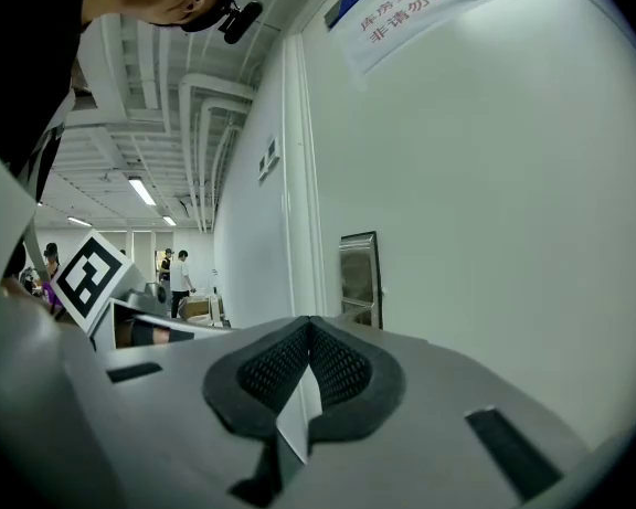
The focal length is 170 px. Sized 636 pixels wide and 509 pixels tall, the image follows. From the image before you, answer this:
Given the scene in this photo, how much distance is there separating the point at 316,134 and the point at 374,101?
0.535 ft

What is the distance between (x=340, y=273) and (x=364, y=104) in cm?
29.3

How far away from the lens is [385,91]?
0.173 meters

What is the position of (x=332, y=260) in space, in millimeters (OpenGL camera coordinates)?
(28, -10, -309)

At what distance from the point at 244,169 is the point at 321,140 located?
852mm

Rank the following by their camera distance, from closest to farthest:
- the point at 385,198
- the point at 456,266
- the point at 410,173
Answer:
the point at 456,266
the point at 410,173
the point at 385,198

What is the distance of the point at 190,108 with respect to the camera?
0.774 m

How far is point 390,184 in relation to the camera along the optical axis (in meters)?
0.202

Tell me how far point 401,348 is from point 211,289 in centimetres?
450.5

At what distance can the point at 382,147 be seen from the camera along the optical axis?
20.1 centimetres

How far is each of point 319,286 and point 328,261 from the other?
2.31 inches

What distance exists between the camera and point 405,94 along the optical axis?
152mm

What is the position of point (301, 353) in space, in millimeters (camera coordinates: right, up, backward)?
(-9, -60, -94)

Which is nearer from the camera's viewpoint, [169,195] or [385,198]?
[385,198]

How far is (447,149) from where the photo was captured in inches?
5.32

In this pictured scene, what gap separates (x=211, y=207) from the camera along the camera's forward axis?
2864 millimetres

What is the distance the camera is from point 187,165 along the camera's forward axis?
1434 mm

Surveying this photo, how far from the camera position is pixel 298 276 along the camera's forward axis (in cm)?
37.2

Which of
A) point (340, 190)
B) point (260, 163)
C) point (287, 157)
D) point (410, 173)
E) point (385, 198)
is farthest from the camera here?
point (260, 163)

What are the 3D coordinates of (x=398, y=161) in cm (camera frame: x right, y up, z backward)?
(10.6, 11.9, -18.7)

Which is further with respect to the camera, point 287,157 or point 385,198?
point 287,157

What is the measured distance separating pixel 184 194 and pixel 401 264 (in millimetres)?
4027

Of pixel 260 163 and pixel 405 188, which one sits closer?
pixel 405 188
